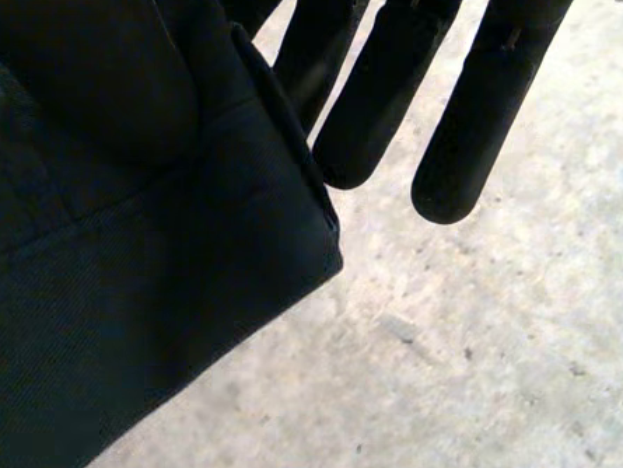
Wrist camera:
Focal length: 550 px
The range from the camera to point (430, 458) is twenty-two inches.
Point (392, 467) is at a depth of twenty-two inches.
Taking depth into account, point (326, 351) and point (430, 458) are six inches apart.
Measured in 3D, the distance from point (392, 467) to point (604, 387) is nine inches.
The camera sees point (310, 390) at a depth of twenty-four inches.
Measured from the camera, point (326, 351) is twenty-four inches away.
